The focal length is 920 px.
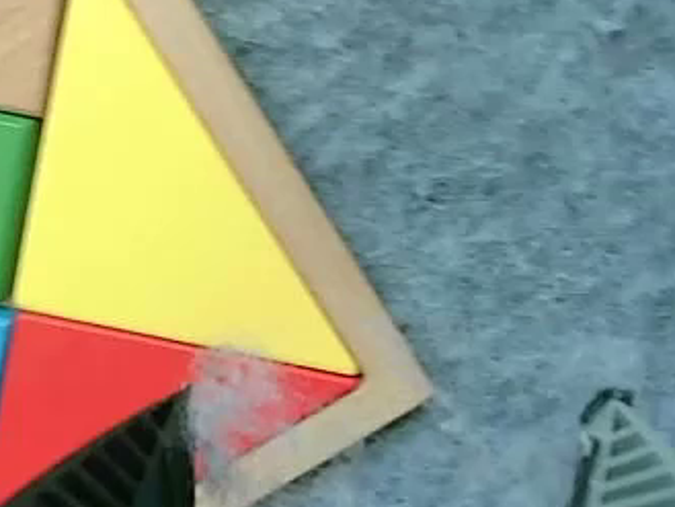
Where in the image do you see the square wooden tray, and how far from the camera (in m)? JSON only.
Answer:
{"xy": [239, 130], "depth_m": 0.170}

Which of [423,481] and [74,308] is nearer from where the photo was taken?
[74,308]

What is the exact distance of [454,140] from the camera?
18.1 cm

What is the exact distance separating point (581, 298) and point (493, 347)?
1.9cm

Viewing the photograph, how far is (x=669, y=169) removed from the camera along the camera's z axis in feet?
0.61

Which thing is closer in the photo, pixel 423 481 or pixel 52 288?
pixel 52 288

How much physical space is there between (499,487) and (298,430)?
4.5 centimetres

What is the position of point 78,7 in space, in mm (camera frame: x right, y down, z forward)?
(-46, -44, 164)

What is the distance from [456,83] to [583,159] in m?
0.03

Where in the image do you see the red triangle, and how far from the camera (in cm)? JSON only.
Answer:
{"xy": [87, 391], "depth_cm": 17.6}

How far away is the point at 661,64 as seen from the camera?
18.1cm

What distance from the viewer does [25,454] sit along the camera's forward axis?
0.583 ft

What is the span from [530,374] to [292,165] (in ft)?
0.21

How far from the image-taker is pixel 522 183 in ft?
0.60

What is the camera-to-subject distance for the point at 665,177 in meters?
0.18

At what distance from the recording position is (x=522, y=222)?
0.18 metres

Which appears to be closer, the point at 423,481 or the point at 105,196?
the point at 105,196

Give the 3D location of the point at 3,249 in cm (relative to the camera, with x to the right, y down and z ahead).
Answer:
(-6.3, -0.1, 16.9)

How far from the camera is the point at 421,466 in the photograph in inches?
7.58
